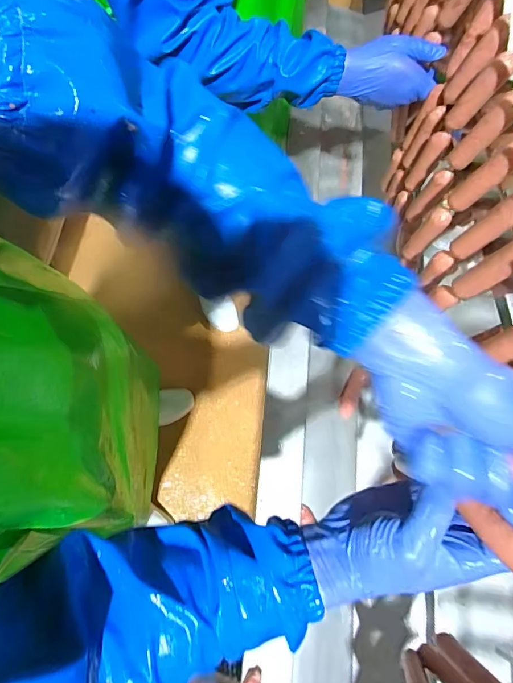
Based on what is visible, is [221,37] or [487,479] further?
[221,37]

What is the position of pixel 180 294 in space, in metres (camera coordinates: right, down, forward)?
(-0.269, -0.174, 1.391)

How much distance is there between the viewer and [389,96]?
1.655 ft

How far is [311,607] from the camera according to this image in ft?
1.106

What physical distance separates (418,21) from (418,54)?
13.2 cm

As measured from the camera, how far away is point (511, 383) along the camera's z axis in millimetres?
259

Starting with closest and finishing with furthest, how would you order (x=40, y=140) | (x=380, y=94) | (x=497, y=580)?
1. (x=40, y=140)
2. (x=380, y=94)
3. (x=497, y=580)

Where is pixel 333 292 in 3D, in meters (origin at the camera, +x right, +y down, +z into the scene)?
(0.044, -0.032, 0.247)

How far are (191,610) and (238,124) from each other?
0.344 metres

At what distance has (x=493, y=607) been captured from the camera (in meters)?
0.705

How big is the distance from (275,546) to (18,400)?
0.220 metres

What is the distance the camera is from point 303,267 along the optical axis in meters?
0.243

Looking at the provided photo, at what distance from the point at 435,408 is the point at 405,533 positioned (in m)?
0.105

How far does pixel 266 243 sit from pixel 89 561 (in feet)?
0.977

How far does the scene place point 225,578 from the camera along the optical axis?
336mm

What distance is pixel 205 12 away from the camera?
1.324ft

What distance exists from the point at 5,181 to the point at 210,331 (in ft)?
4.040

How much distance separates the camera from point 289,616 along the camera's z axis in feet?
1.102

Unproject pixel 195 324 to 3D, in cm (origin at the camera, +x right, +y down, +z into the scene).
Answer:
(-22.2, -7.1, 141.6)

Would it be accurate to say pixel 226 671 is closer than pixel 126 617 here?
No

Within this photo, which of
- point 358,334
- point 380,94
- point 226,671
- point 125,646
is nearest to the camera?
point 358,334

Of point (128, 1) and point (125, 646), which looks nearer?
point (125, 646)

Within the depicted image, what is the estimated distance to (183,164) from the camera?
0.247 metres
